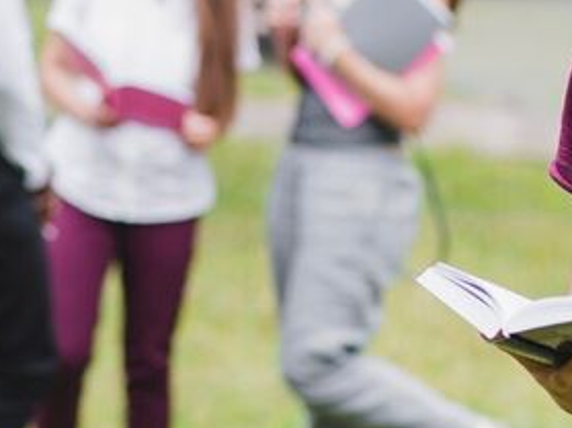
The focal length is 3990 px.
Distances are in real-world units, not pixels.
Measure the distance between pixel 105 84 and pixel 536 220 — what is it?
544 inches

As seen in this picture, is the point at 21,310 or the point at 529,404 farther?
the point at 529,404

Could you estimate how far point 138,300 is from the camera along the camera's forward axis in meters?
12.4

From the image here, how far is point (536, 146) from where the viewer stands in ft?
110

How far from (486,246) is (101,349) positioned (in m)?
5.17

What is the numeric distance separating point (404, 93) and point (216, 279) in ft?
32.0

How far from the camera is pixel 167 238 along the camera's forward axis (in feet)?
40.4

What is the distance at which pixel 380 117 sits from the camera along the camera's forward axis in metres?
12.0

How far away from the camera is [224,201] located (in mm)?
27149

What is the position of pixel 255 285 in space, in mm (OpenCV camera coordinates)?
(-164, 383, 21373)

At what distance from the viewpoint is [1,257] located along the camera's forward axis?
10.9 metres

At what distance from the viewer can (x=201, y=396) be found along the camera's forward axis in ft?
55.8

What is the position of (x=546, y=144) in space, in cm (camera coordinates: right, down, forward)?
(221, -59, 3379)

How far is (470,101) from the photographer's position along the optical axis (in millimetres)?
40449

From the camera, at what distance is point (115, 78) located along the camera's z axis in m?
12.5

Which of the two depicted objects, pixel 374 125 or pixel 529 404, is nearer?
pixel 374 125

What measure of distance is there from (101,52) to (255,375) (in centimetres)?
546

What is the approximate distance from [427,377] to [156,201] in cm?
544

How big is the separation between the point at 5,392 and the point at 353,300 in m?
1.24

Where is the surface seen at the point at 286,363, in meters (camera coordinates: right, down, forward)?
(0.00, 0.44, 11.85)
